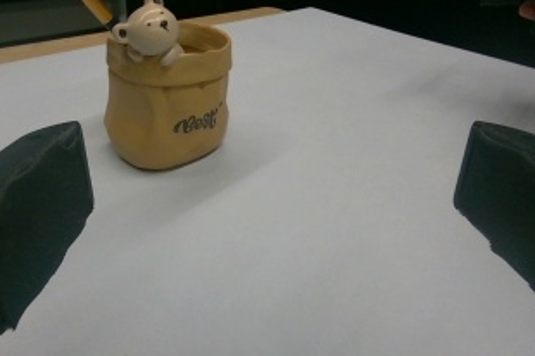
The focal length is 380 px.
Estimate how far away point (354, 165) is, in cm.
27.9
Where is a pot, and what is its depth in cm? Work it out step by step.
Position in the image: (168, 97)
Endpoints: (166, 169), (170, 11)
Size in pixels = √((170 - 166)² + (169 - 11)²) = 158 px
True size ≈ 9.7 cm
Depth = focal length · true size / size in pixels = 380 · 9.7 / 158 = 23.3 cm
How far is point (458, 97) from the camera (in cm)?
41.3
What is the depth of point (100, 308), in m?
0.162
